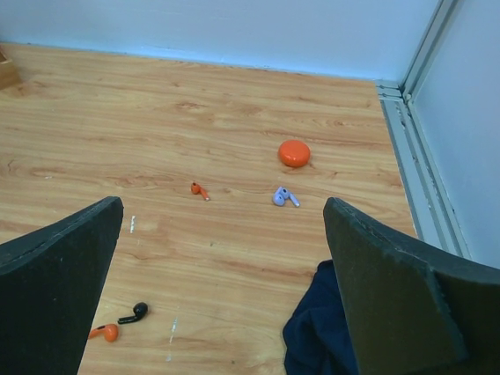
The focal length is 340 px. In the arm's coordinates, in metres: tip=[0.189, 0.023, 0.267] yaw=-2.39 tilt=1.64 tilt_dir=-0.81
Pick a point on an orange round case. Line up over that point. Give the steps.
Orange round case: pixel (293, 152)
Going straight down, the gripper lands at: (216, 366)
Error right in the picture ≈ 0.106 m
Error up in the picture ≈ 0.288 m
Picture right, in the arm's axes = (cos(yaw), sin(yaw)) = (cos(-2.39), sin(-2.39)) = (-0.731, -0.683)
Picture up, in the arm's axes = (-sin(yaw), cos(yaw)) = (0.683, -0.731)
Move = error right × picture right + error up × picture up = 0.106 × (-0.731, -0.683) + 0.288 × (0.683, -0.731) = (0.119, -0.283) m
New position = tip + move = (0.189, 0.023) + (0.119, -0.283) = (0.308, -0.260) m
Length of the move = √(0.119² + (-0.283)²) = 0.307 m
Lined up before the move (within 0.02 m)? 0.307 ≥ 0.02, so no
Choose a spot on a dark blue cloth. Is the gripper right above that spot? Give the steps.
Dark blue cloth: pixel (327, 322)
Going straight down, the gripper lands at: (216, 366)
Error right in the picture ≈ 0.104 m
Error up in the picture ≈ 0.025 m
Picture right, in the arm's axes = (cos(yaw), sin(yaw)) = (cos(-2.39), sin(-2.39)) = (-0.731, -0.683)
Picture up, in the arm's axes = (-sin(yaw), cos(yaw)) = (0.683, -0.731)
Move = error right × picture right + error up × picture up = 0.104 × (-0.731, -0.683) + 0.025 × (0.683, -0.731) = (-0.059, -0.089) m
New position = tip + move = (0.189, 0.023) + (-0.059, -0.089) = (0.130, -0.066) m
Length of the move = √((-0.059)² + (-0.089)²) = 0.107 m
Lined up (within 0.02 m)? 0.107 ≥ 0.02, so no
